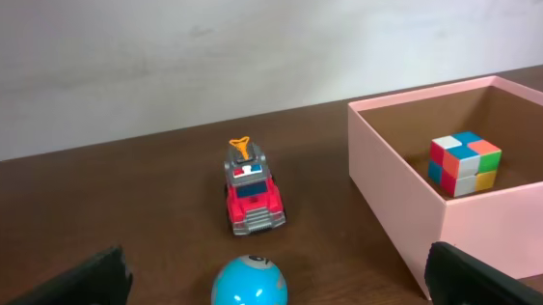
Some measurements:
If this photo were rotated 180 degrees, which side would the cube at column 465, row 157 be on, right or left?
left
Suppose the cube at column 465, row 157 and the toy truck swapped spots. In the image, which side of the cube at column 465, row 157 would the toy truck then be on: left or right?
right
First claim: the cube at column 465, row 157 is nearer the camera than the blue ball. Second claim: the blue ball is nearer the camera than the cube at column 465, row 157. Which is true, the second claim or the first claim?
the second claim
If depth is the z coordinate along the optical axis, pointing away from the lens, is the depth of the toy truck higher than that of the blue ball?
yes
